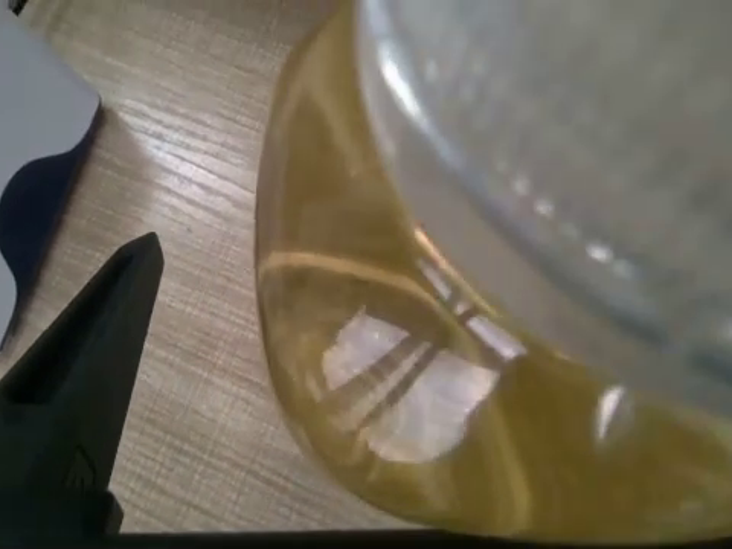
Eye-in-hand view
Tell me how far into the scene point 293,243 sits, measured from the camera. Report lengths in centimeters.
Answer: Approximately 17.7 centimeters.
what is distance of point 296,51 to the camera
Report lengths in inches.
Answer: The depth is 7.7 inches.
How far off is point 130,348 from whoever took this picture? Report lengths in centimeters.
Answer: About 9.5 centimeters from the camera.
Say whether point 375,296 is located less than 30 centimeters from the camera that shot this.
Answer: Yes.
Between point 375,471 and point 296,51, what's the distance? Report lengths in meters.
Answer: It's about 0.161 meters.
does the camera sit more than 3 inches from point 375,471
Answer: Yes.
